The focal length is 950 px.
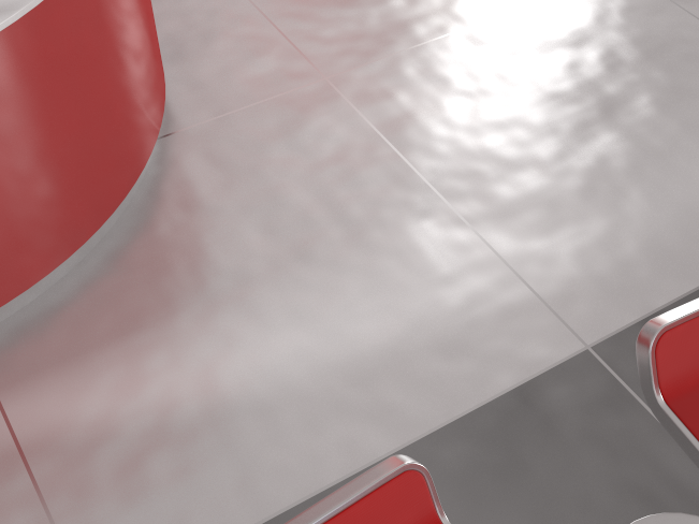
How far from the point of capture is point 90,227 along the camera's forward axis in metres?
2.88

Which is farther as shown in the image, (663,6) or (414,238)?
(663,6)

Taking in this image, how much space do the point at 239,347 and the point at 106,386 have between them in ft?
1.25

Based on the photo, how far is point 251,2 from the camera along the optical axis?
3961 millimetres

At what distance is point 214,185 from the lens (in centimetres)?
320

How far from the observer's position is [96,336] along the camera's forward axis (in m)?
2.76

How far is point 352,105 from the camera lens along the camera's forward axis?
3.49 m

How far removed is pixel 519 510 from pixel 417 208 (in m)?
1.12

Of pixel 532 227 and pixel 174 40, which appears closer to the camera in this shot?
pixel 532 227

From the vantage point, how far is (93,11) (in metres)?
2.61

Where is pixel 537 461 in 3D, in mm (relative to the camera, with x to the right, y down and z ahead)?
(492, 521, 2466)

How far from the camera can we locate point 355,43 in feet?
12.3

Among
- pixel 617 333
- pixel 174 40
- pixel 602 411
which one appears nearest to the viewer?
pixel 602 411

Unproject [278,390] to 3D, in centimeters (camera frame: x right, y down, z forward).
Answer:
(-20, 35, 262)

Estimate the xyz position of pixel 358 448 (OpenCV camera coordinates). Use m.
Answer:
(0.02, 0.49, 2.50)

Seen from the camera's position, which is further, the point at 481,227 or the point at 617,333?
the point at 481,227

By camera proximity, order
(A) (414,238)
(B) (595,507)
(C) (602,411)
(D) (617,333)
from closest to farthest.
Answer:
1. (B) (595,507)
2. (C) (602,411)
3. (D) (617,333)
4. (A) (414,238)

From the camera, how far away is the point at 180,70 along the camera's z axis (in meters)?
3.64

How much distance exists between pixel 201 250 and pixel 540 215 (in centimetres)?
110

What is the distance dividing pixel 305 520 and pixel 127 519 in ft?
3.55

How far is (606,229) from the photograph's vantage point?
3052 millimetres

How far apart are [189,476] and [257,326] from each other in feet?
1.69

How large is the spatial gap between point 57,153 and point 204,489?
100 centimetres
